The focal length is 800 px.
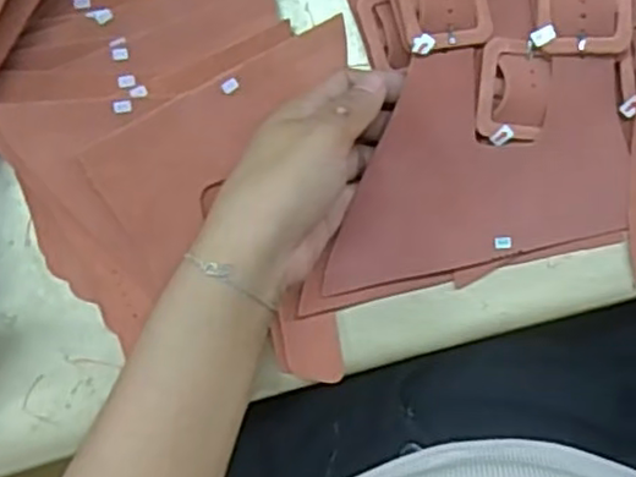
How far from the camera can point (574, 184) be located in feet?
1.351

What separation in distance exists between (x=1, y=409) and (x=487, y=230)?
0.294 meters

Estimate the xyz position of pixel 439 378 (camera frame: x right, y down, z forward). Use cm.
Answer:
(6.5, 7.4, 43.2)

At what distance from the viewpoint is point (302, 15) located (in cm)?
43.8

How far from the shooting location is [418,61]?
1.312 ft

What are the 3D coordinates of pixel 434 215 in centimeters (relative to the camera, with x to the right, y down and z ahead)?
(6.1, -1.2, 41.7)

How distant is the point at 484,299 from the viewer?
43.3 centimetres

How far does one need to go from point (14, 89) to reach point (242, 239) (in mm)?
162

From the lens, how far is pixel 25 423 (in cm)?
47.7

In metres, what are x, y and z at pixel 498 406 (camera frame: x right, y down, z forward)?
(0.093, 0.086, 0.416)

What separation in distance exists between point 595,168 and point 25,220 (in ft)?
1.046

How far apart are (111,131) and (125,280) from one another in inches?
3.21

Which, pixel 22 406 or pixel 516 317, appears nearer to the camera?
pixel 516 317

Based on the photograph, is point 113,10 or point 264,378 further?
point 264,378

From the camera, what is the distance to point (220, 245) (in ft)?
1.098

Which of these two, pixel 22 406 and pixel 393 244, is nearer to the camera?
pixel 393 244

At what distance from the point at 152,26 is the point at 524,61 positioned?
7.53 inches

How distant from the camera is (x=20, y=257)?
1.544ft

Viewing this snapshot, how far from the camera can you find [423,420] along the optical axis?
0.412 m

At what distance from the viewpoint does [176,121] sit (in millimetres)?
408

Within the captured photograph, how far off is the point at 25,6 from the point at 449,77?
20.9 cm
